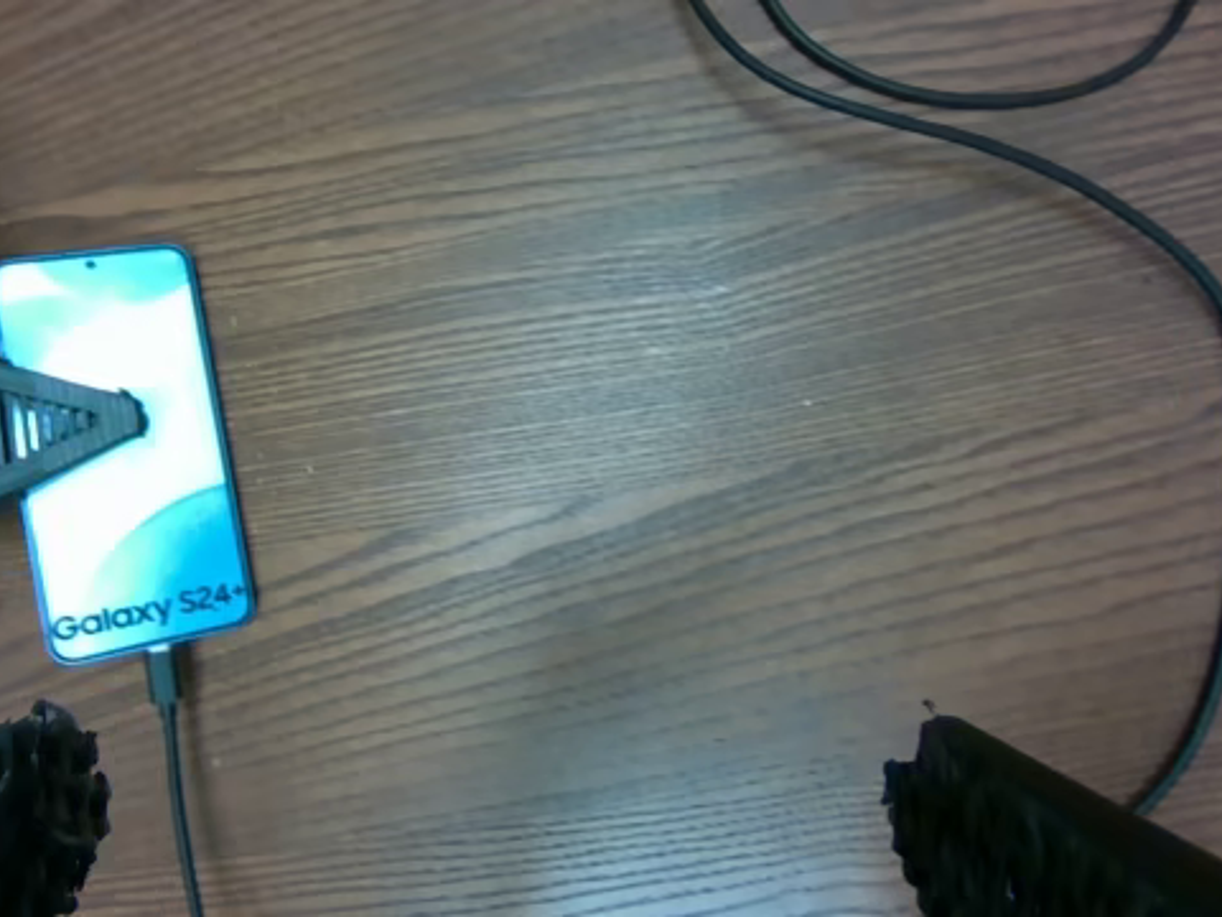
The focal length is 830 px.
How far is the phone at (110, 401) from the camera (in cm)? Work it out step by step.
Real size ≈ 16.0 cm
Opposite edges: (83, 254), (155, 645)
Size in the image = √((155 − 83)² + (645 − 254)²) = 398 px
Depth = focal length × real size ÷ size in the image = 830 × 16.0 ÷ 398 = 33.4 cm
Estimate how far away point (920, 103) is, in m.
0.307
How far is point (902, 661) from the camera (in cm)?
30.4
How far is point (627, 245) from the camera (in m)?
0.322
